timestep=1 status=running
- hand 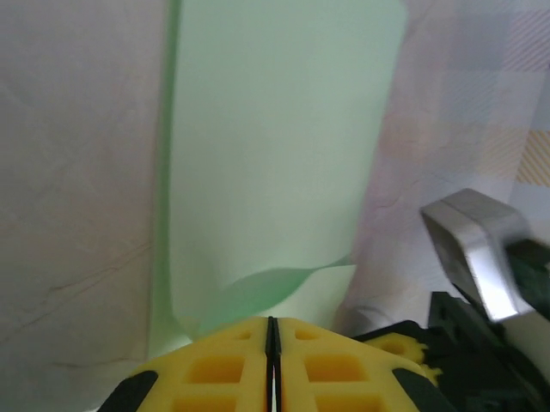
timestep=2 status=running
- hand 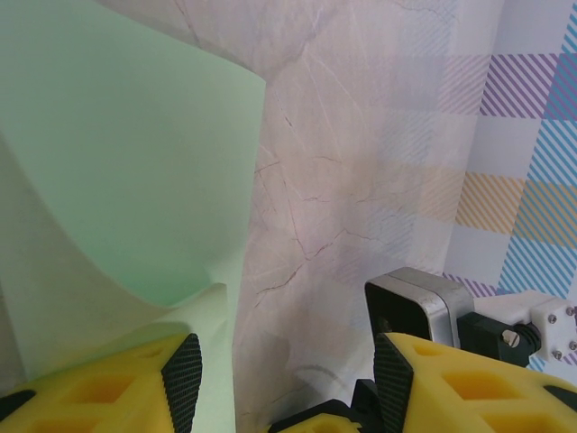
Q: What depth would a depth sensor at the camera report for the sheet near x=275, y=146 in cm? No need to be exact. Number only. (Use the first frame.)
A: 10
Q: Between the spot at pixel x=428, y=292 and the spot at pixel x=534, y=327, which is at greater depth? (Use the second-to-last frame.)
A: spot at pixel x=428, y=292
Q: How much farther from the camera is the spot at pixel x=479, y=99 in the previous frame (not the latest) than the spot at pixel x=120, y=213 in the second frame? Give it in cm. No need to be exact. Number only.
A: 18
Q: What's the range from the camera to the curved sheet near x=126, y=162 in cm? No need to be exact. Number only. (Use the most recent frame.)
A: 7
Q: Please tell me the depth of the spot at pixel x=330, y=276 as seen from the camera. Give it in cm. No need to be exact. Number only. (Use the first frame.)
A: 15
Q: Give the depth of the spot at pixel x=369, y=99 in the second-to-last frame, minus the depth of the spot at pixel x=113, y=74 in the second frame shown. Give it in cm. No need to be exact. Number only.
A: 7
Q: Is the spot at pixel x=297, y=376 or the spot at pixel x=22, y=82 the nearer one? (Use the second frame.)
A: spot at pixel x=22, y=82
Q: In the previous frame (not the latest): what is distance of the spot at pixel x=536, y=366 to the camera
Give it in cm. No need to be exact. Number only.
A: 13
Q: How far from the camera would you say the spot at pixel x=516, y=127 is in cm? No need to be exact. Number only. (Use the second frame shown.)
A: 52
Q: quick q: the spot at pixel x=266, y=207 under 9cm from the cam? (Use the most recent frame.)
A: nope
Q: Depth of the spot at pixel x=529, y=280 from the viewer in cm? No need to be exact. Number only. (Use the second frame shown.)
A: 54
